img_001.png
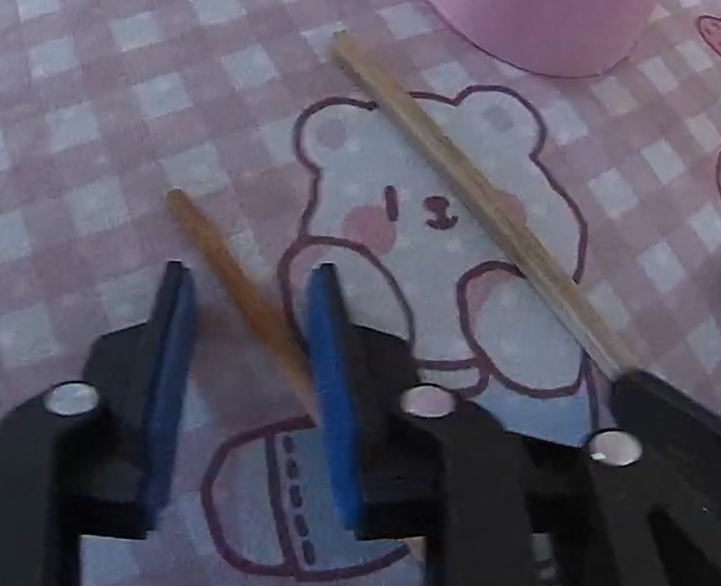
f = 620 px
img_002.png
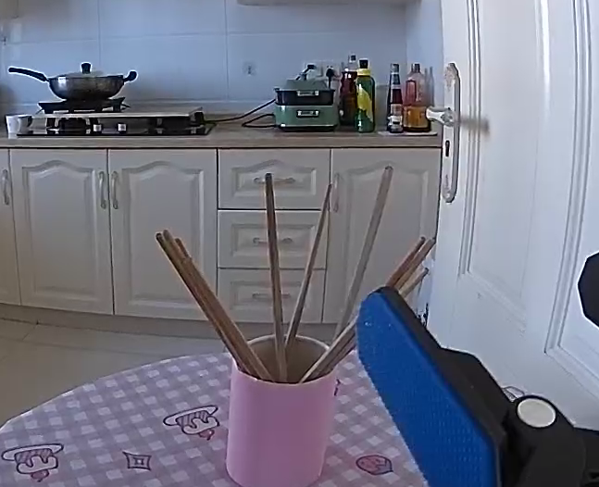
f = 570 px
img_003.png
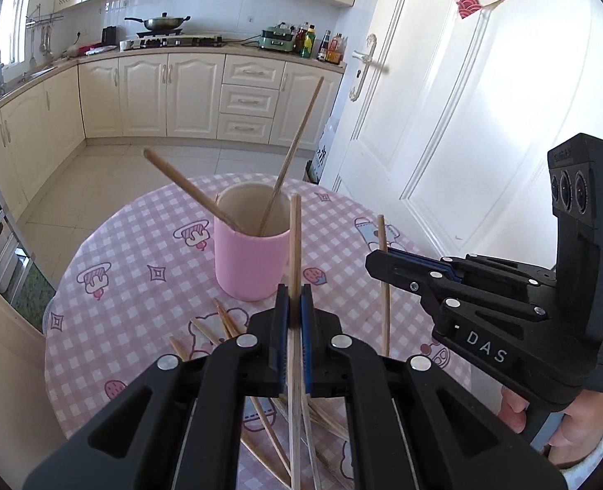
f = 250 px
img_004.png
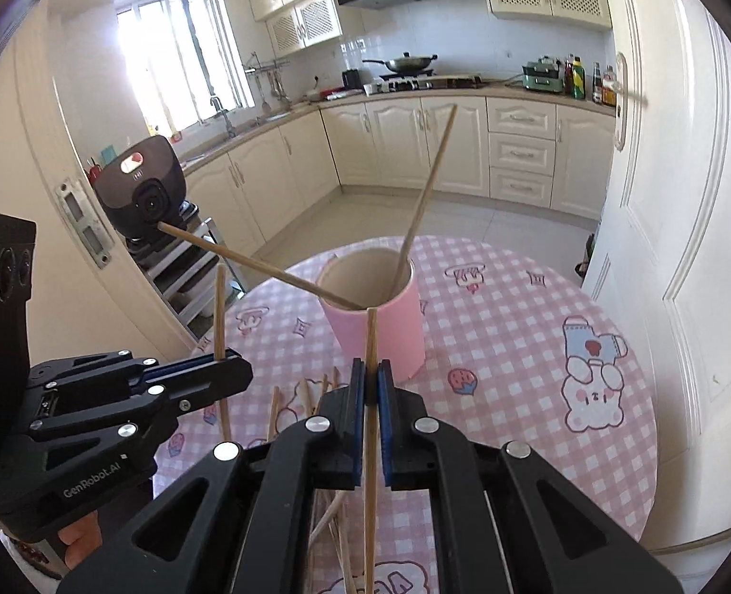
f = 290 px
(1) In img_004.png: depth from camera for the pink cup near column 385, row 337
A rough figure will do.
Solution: roughly 9 inches
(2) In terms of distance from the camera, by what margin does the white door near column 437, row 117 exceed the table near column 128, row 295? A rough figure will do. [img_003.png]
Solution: roughly 8 inches
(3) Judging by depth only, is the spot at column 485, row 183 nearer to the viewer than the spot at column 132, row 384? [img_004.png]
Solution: no
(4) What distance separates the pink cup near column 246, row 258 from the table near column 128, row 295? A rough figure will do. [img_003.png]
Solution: roughly 6 inches
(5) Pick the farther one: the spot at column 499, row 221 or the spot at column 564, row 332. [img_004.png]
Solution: the spot at column 499, row 221
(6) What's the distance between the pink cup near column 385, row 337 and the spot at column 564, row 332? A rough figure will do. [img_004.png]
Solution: roughly 8 inches
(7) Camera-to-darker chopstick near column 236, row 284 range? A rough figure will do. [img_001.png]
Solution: roughly 5 inches
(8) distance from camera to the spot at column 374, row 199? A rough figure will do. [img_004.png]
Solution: roughly 84 inches
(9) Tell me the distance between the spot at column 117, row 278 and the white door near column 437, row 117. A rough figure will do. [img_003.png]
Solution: roughly 26 inches
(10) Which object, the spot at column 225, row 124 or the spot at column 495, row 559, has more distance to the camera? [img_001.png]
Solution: the spot at column 225, row 124
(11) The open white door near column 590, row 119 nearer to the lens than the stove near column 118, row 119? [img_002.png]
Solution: yes
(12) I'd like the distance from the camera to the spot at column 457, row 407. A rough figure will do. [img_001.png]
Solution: roughly 3 inches
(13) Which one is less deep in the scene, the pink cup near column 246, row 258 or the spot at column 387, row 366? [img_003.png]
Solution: the spot at column 387, row 366
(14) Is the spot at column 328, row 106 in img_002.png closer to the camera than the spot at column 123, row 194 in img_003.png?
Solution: no
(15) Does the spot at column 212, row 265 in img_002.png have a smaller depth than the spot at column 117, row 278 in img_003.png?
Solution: no
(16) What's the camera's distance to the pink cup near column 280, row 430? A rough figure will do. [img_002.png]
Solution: roughly 16 inches
